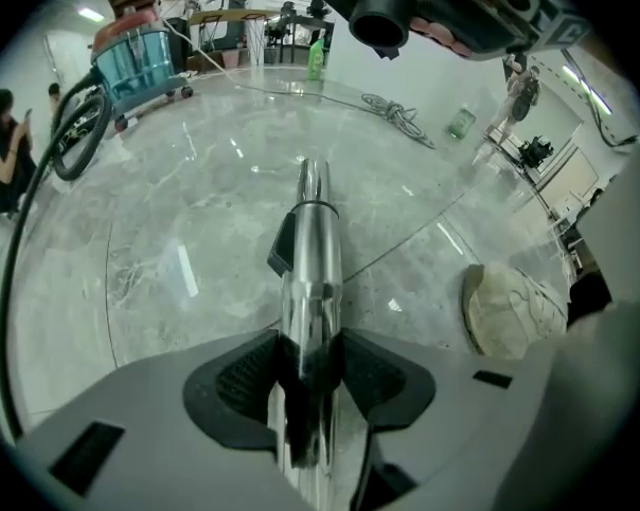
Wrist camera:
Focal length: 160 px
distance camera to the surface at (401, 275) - 0.140 m
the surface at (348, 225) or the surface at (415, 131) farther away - the surface at (415, 131)
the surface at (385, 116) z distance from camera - 0.364 m
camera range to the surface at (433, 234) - 0.173 m
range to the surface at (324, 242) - 0.104 m
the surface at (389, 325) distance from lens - 0.119 m
